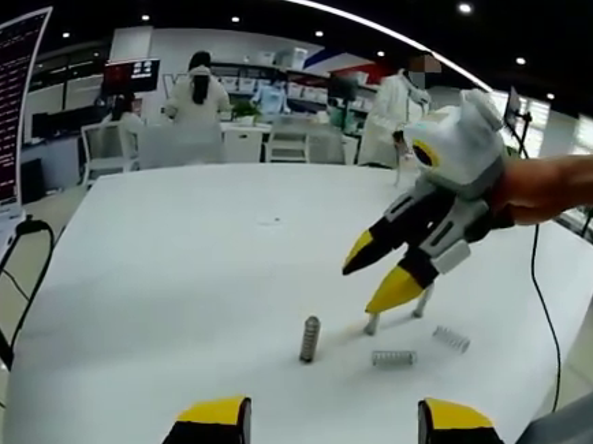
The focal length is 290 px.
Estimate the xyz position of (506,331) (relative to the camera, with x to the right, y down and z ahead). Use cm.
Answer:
(32.8, 16.3, 34.3)

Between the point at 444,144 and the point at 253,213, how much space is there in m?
0.519

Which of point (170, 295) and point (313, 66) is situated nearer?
point (170, 295)

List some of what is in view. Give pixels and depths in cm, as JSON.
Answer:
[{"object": "upright pin", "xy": [310, 338], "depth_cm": 26.7}]

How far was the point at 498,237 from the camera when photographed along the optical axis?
76.7 cm

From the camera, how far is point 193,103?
219.6 cm

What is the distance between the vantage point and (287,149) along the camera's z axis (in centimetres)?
309.9

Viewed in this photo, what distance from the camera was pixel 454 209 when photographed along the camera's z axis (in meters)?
0.213

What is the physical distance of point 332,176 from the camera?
1.115 meters

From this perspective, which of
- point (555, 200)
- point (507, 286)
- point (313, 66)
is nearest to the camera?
point (555, 200)

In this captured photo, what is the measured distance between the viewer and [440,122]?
7.62 inches

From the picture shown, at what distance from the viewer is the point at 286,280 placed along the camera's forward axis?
424 mm

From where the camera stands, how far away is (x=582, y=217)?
228.1cm

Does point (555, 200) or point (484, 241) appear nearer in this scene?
point (555, 200)

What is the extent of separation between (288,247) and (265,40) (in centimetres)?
591.0

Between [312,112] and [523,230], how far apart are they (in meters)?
5.086

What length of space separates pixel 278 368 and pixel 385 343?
0.451 ft

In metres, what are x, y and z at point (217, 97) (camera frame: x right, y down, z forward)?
(-0.706, -1.097, 2.312)
